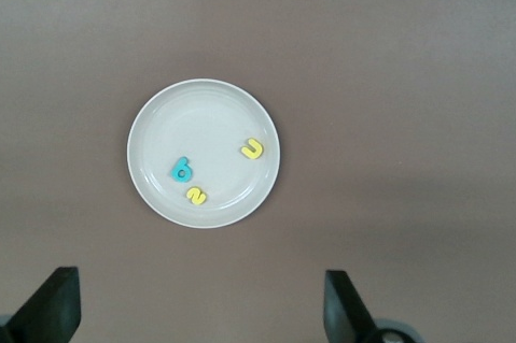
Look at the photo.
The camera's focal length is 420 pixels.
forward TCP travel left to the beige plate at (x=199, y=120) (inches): 16
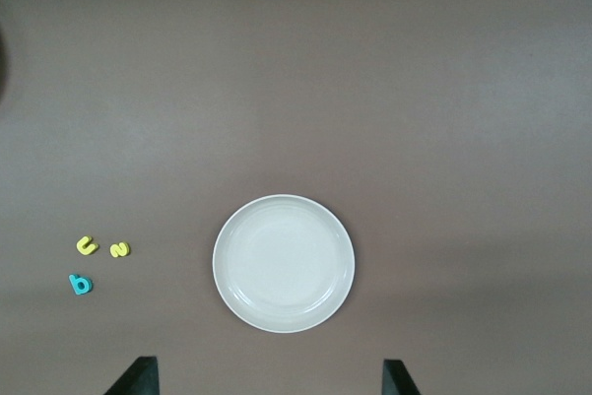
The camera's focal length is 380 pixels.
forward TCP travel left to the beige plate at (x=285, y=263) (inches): 15
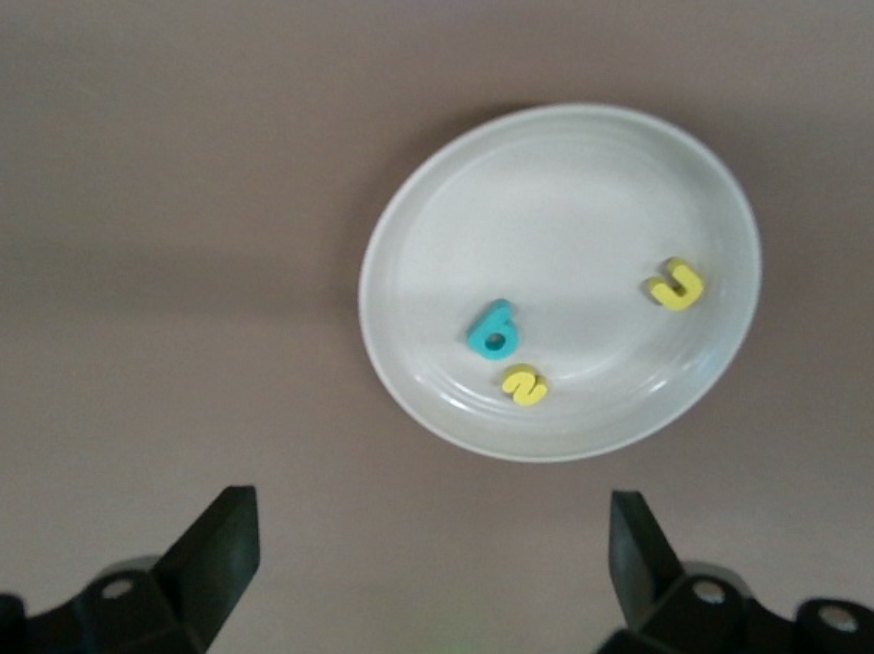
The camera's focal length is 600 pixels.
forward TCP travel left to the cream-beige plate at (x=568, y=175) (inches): 5
